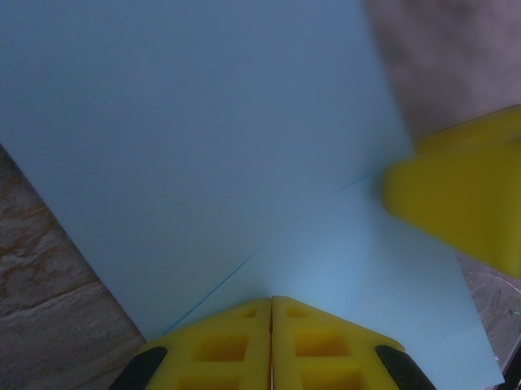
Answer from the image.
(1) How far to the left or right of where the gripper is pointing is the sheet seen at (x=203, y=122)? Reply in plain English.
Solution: Relative to the jaws, the side-to-side position of the sheet seen at (x=203, y=122) is 1.6 cm to the left.
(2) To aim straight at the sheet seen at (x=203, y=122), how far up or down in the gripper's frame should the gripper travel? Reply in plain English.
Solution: In gripper coordinates, the vertical delta from the gripper's pointing axis to the sheet seen at (x=203, y=122) is 5.5 cm up.
